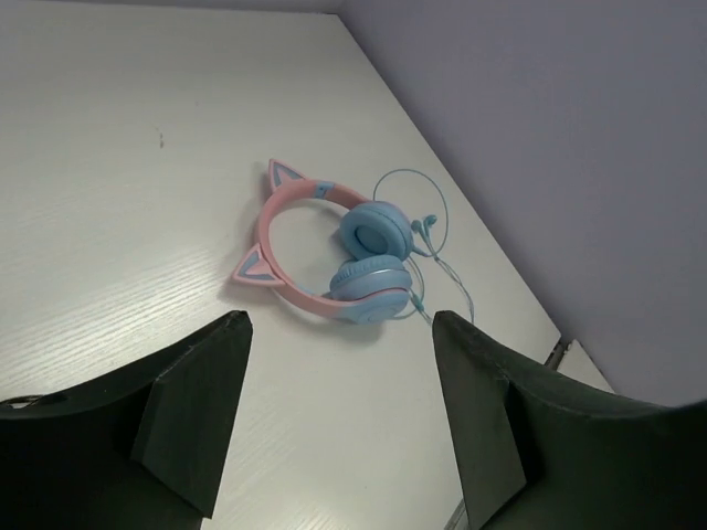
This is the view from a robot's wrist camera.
From the camera's viewpoint, would 'go right of the cat ear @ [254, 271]' be a good hint for finding the sharply focused headphones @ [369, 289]?
Answer: yes
Scanning the picture left to right like English text, which would you reach first, the cat ear or the sharply focused headphones?
Answer: the cat ear
